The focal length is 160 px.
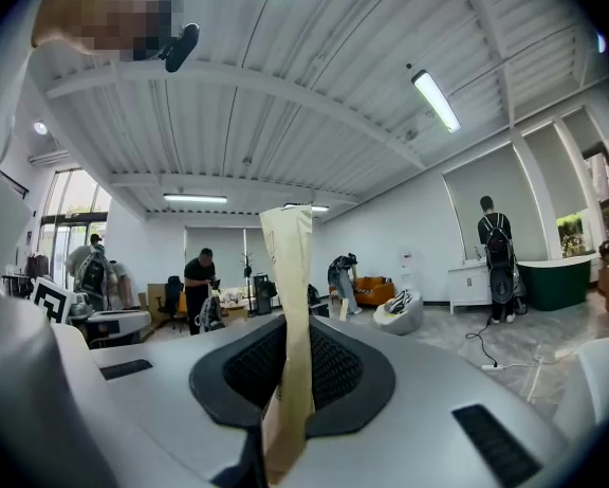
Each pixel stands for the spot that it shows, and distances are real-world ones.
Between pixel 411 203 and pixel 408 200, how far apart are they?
4.02 inches

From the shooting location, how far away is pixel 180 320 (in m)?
3.04

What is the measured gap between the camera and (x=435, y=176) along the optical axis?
8.374 feet

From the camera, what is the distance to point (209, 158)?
2.01 m

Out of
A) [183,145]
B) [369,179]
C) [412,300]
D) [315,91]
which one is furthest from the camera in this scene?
[369,179]

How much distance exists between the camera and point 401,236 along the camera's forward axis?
3.29 m

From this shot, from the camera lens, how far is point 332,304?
4.40m

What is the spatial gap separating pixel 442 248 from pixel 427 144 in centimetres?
191.6

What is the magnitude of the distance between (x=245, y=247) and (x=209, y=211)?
1.47 m

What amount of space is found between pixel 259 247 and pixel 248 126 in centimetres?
360.4

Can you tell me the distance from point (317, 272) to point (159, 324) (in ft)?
15.36

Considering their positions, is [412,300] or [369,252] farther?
[369,252]

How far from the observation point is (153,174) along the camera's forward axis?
185.1cm

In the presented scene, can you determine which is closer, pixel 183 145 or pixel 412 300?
pixel 183 145

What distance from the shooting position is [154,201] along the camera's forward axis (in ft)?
9.18

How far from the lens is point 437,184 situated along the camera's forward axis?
8.340 feet

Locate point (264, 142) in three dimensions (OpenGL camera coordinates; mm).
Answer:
(-542, 1409, -1940)

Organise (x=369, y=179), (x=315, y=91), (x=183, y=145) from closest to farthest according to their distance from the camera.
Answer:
1. (x=315, y=91)
2. (x=183, y=145)
3. (x=369, y=179)

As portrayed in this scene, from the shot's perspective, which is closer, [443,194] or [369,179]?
[443,194]

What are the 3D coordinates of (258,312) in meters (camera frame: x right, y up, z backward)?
(-1.183, -1.801, -3.903)

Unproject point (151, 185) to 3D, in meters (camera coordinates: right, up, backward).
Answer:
(-2.577, 0.965, -1.947)

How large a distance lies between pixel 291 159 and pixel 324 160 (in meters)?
0.56

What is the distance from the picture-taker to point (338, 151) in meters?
2.31
